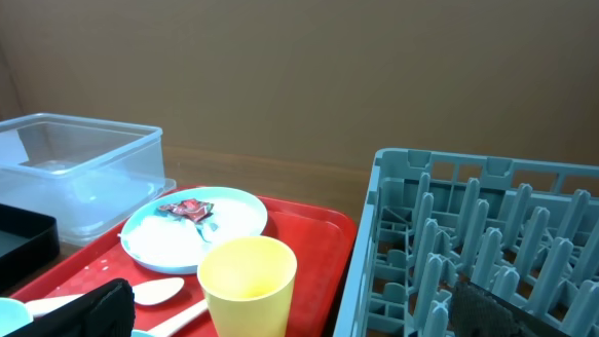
The z-distance from the camera to point (x=507, y=16) is 484 millimeters.
Point (x=99, y=256) lies at a distance from point (x=60, y=48) of about 598 millimeters.
For point (x=49, y=148) versus point (x=207, y=226), closer to the camera is point (x=207, y=226).
The depth of point (x=143, y=132) is 532 millimeters.
Between point (x=99, y=256) and point (x=60, y=48), the one more in the foreground is point (x=99, y=256).
Along the camera's viewing axis, point (x=169, y=200) is 491 millimeters out.
distance from point (x=49, y=148) to point (x=143, y=132) is roughly 261 millimeters
